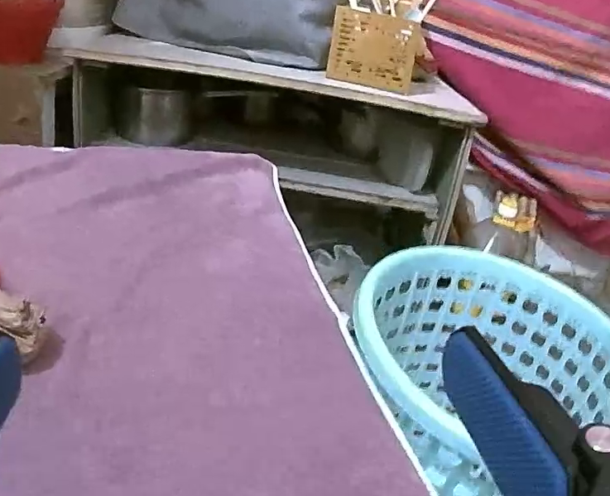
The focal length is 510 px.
I want to know how far the spot at <473, 0> is from the camera. 1.06 m
I want to know how far the spot at <86, 266> is from the camera. 0.37 m
I want to know how far the spot at <416, 457> is from the camera. 0.27 m
I want to know how far the spot at <577, 117> is from the camera. 1.19 m
I want to know how far the spot at <462, 271> is from the camera. 0.46 m
I want to know how far the spot at <300, 148> is from the camera. 1.08 m
